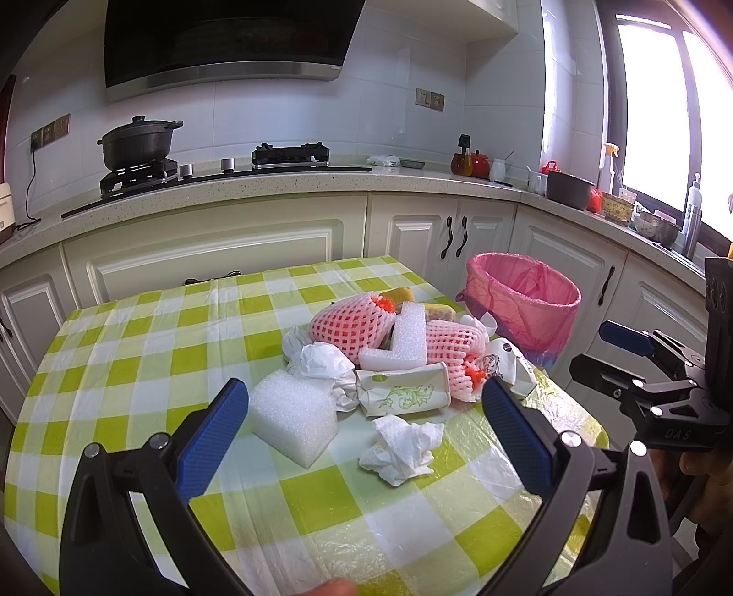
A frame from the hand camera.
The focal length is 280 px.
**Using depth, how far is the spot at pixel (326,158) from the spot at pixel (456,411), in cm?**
71 centimetres

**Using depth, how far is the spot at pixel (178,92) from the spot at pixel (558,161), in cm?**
163 centimetres

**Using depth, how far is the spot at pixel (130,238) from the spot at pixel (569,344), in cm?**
125 centimetres

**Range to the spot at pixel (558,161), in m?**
0.97 metres

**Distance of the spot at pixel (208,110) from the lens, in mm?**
749 millimetres

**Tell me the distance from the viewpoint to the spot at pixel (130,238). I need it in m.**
0.42 metres

